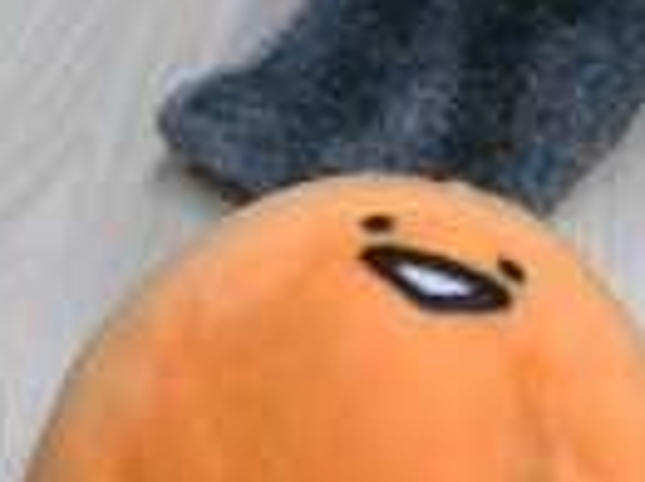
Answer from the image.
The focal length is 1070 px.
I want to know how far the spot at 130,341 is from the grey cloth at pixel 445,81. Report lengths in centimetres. 17.2
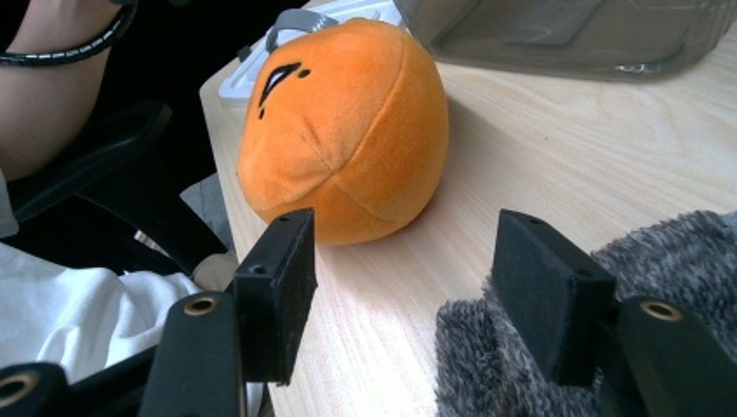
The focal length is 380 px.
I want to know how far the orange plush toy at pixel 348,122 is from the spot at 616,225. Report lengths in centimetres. 12.7
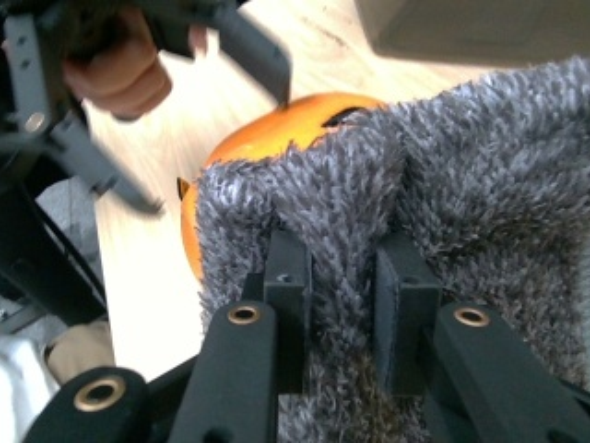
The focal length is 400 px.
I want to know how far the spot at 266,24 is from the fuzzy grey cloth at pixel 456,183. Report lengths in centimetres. 42.4
